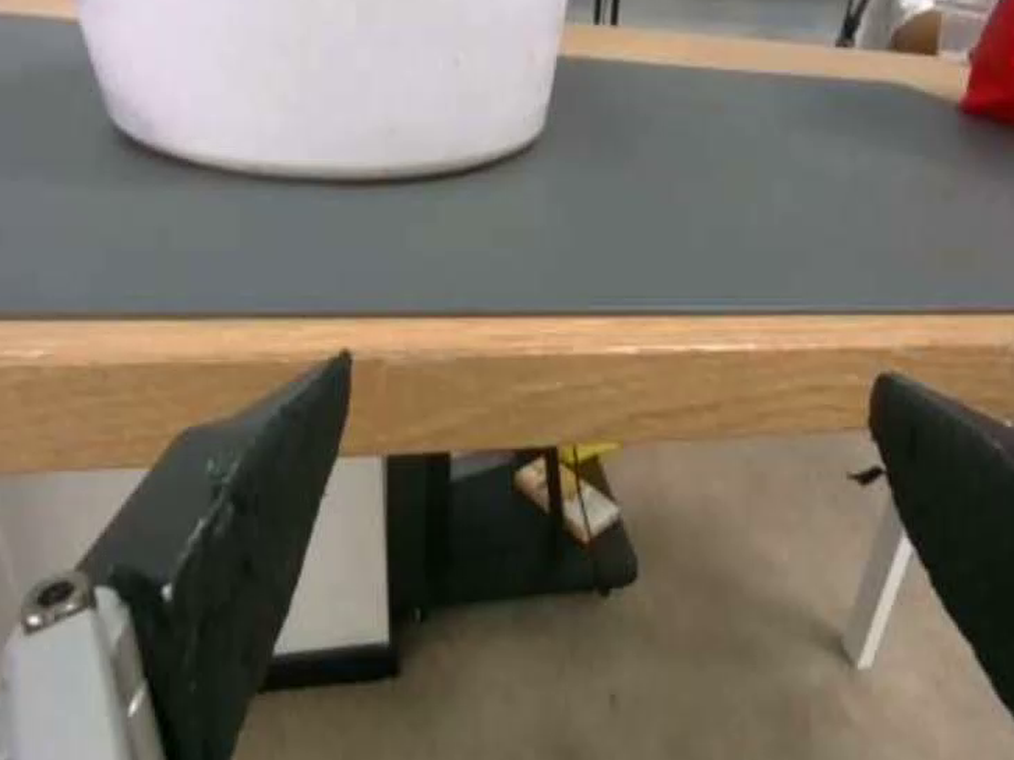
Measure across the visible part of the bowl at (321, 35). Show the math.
True size ≈ 18.9 cm
Opposite edges: (82, 35), (561, 35)
Size in pixels = 561 − 82 = 479 px
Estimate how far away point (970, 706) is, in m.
1.167
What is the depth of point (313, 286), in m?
0.205
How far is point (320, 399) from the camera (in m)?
0.119
